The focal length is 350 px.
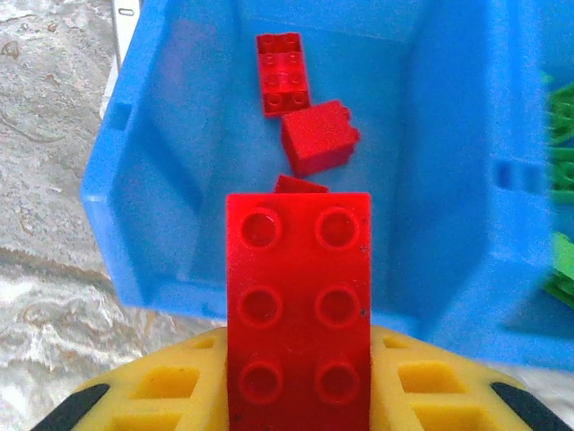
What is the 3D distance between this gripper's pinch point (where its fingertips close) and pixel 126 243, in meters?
0.081

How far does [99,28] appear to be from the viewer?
27.1 cm

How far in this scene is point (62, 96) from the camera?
254mm

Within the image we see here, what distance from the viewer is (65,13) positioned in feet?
0.898

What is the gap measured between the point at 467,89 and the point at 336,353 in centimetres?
13.6

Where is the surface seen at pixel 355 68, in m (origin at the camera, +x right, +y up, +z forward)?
(0.049, 0.112, 0.266)

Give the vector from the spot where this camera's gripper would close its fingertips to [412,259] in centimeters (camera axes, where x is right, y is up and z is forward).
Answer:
(6.5, 1.1, 10.0)

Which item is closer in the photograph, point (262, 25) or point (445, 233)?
point (445, 233)

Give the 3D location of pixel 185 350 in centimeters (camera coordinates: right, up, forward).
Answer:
(-2.3, -2.9, 7.7)

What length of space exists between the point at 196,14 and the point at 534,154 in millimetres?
165

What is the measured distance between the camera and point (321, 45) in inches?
10.64

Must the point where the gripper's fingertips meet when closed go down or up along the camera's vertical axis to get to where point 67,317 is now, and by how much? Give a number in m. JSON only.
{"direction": "down", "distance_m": 0.027}

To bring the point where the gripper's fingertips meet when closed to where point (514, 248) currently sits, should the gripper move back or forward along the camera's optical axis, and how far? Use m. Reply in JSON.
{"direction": "forward", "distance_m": 0.025}

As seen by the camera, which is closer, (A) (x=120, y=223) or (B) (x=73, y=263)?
(A) (x=120, y=223)

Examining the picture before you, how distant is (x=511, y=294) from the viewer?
127 millimetres

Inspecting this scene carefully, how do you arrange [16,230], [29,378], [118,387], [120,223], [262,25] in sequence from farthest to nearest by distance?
[262,25] > [16,230] > [29,378] > [120,223] > [118,387]

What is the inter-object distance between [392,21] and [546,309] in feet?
0.735

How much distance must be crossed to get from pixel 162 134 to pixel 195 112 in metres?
0.043

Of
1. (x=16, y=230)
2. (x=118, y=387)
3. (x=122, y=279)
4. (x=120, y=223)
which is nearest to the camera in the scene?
(x=118, y=387)

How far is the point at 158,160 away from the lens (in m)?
0.153

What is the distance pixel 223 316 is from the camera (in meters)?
0.164

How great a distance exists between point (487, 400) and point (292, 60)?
231 mm

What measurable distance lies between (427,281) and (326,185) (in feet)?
0.321

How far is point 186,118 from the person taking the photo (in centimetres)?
17.9

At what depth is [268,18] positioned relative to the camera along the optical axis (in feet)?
0.901

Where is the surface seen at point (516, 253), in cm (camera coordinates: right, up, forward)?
(7.6, -1.3, 11.8)

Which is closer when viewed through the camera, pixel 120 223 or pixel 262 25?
pixel 120 223
